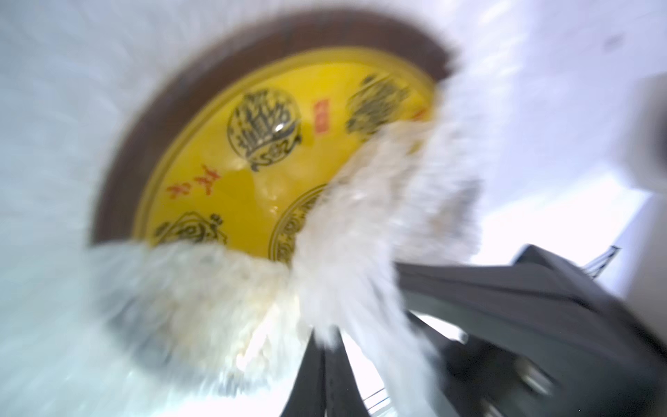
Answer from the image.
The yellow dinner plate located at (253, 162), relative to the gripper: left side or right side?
Left
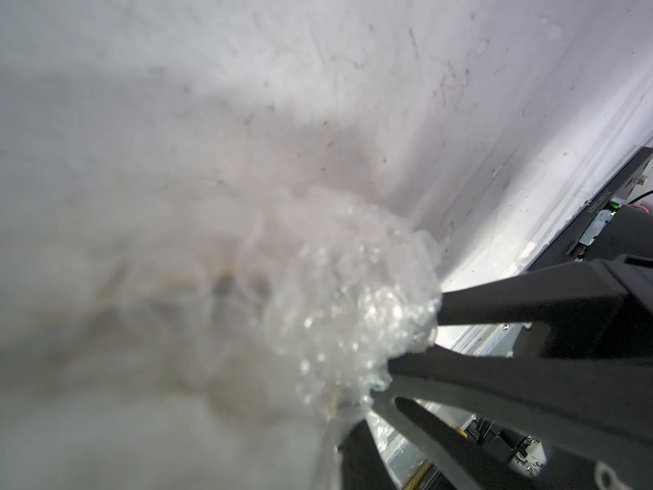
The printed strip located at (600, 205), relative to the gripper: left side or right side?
Right
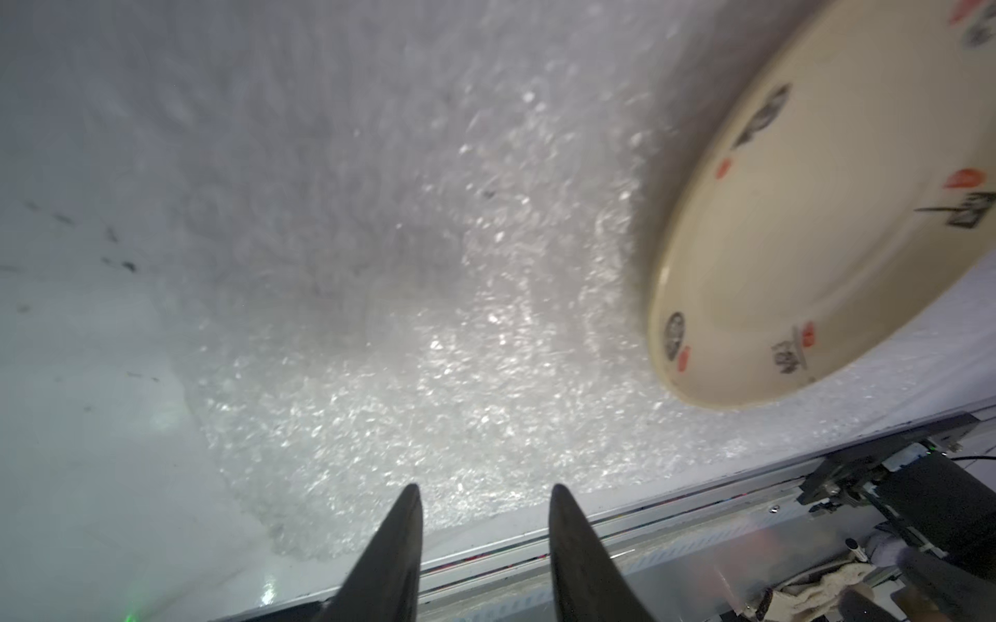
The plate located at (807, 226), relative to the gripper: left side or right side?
Right
